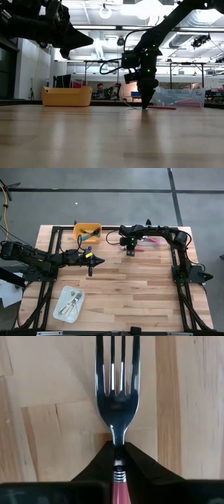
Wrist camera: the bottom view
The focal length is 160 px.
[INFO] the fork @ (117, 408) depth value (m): 0.088
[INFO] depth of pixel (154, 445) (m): 0.098
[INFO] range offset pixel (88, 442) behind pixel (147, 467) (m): 0.027
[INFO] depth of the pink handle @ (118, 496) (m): 0.098
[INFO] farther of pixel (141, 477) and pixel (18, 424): pixel (18, 424)
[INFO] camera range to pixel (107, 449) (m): 0.089
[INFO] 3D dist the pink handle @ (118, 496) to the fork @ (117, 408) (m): 0.055
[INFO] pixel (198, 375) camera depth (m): 0.087
